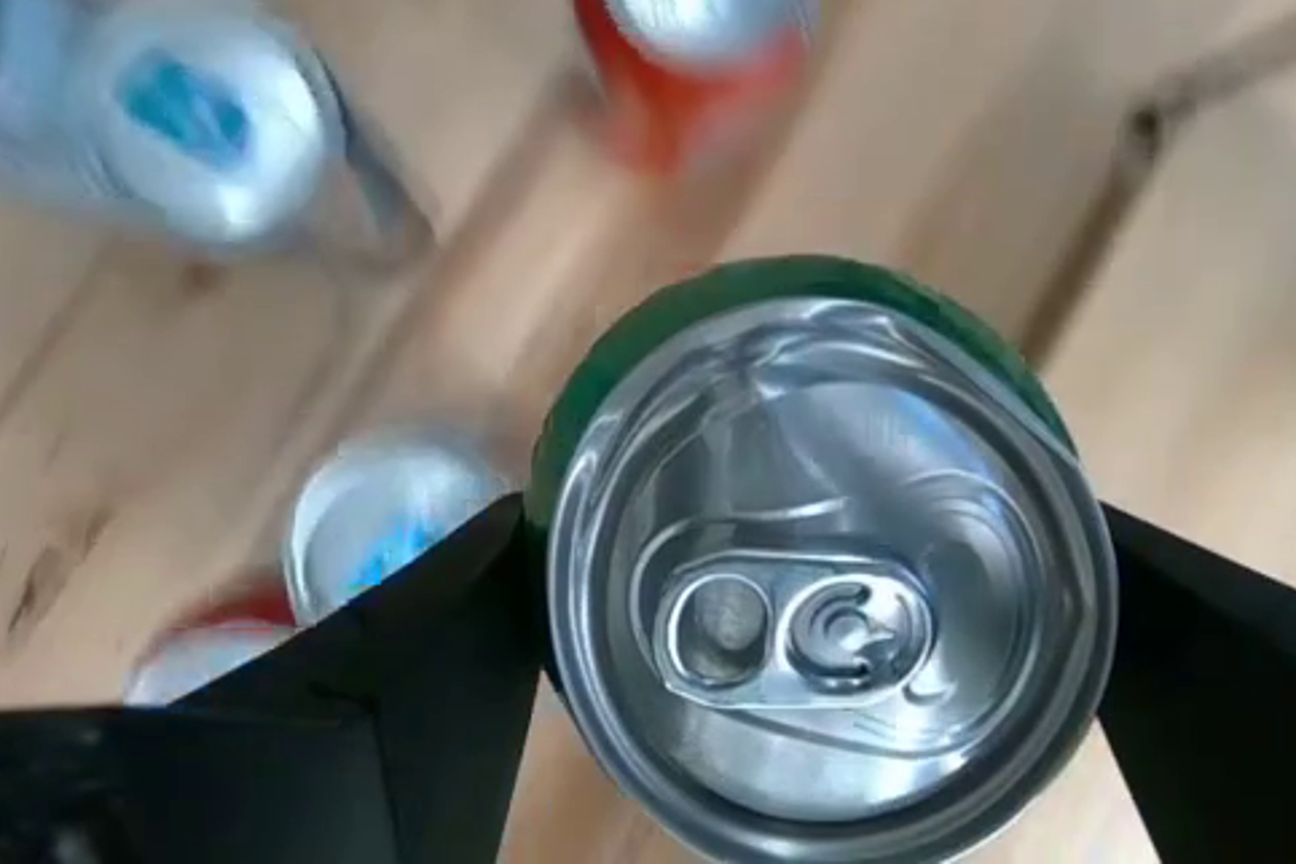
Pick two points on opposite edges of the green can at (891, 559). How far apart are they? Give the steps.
Actual size ≈ 5.5 cm
Edge pixels: (543, 559), (1112, 559)
Apparent size = 1112 - 543 = 569 px
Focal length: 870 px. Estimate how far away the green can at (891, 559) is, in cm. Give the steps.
Depth = focal length · actual size / apparent size = 870 · 5.5 / 569 = 8.4 cm
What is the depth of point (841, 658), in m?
0.083
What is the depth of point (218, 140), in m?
0.183
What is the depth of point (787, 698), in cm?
8.3
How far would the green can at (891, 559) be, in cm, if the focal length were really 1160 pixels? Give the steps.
Depth = focal length · actual size / apparent size = 1160 · 5.5 / 569 = 11.2 cm
